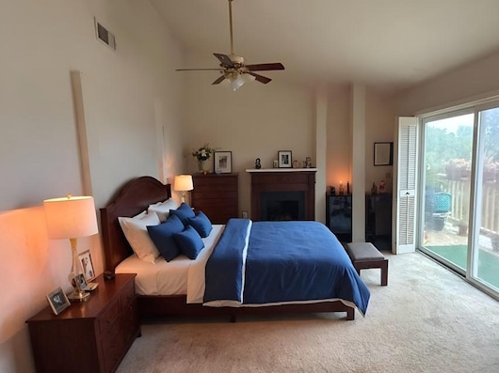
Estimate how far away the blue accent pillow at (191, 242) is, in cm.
289.5
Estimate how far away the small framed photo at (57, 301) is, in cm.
193.2
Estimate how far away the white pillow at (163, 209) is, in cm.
362.2
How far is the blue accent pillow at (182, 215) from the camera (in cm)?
369.3
